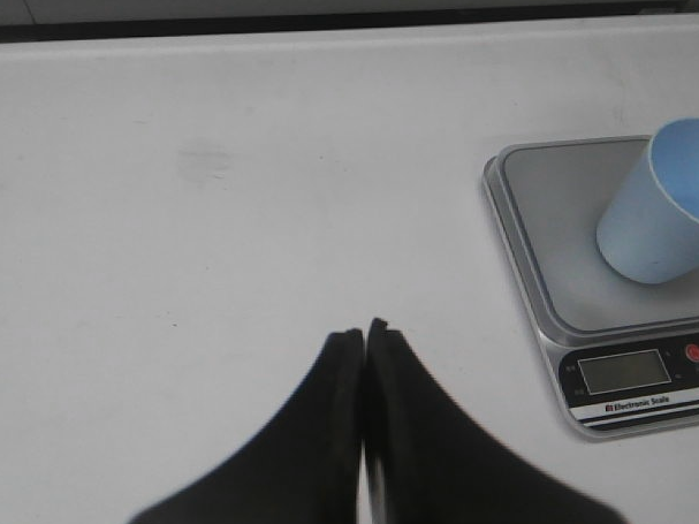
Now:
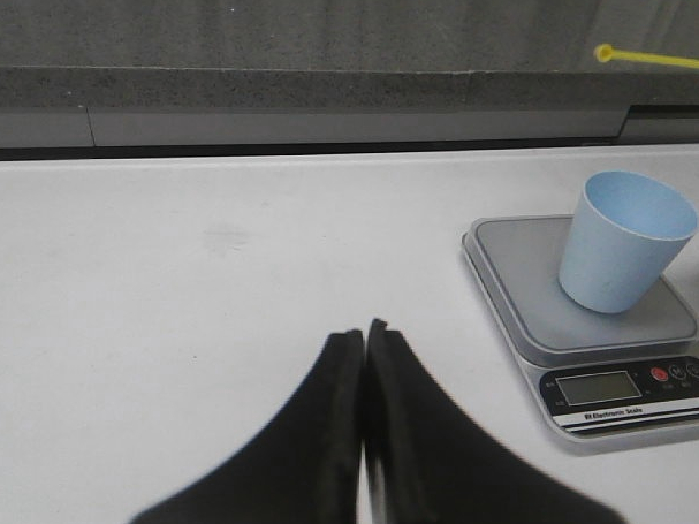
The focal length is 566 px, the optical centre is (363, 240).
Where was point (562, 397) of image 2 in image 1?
[582, 384]
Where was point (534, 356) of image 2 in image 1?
[556, 333]
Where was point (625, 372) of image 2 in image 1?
[657, 351]
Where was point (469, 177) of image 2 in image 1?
[499, 67]
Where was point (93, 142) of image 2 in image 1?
[32, 17]
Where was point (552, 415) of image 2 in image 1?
[569, 406]
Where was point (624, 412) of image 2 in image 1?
[649, 402]
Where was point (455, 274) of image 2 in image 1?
[473, 212]
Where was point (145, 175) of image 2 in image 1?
[100, 67]
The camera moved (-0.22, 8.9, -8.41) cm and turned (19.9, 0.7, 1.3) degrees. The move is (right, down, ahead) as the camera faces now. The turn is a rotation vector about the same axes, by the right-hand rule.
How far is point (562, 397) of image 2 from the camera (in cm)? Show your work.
Same point in image 1: (582, 384)
Lens distortion: small
Corrected for the turn = (582, 384) rotated by (-19.9, -0.7, -1.3) degrees = (616, 616)
Parallax in y = 616 − 397 = 219 px
Pixels from centre = 616 − 240 = 376 px
Depth = (focal length × move down − pixels from centre × move ahead) / parallax = (566 × 8.9 − 376 × (-8.41)) / 219 = (5037.4 − (-3162.16)) / 219 = 8199.56 / 219 = 37.4 cm
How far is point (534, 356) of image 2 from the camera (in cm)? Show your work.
Same point in image 1: (556, 333)
Lens distortion: small
Corrected for the turn = (556, 333) rotated by (-19.9, -0.7, -1.3) degrees = (577, 550)
Parallax in y = 550 − 356 = 194 px
Pixels from centre = 550 − 240 = 310 px
Depth = (focal length × move down − pixels from centre × move ahead) / parallax = (566 × 8.9 − 310 × (-8.41)) / 194 = (5037.4 − (-2607.1)) / 194 = 7644.5 / 194 = 39.4 cm
